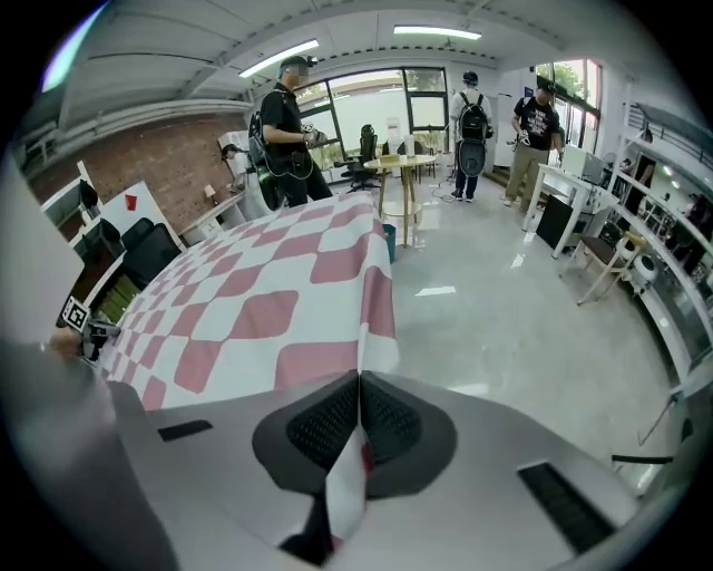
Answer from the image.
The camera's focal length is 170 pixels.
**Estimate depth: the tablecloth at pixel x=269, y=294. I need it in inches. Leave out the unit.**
8.5

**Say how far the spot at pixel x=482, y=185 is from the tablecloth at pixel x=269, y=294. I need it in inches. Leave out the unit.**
174.2

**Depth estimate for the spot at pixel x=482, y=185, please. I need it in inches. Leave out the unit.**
112.1

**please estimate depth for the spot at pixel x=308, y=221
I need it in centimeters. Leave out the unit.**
36.1

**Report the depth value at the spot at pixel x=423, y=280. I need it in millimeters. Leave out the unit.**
1425

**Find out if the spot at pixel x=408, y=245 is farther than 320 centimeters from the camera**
no

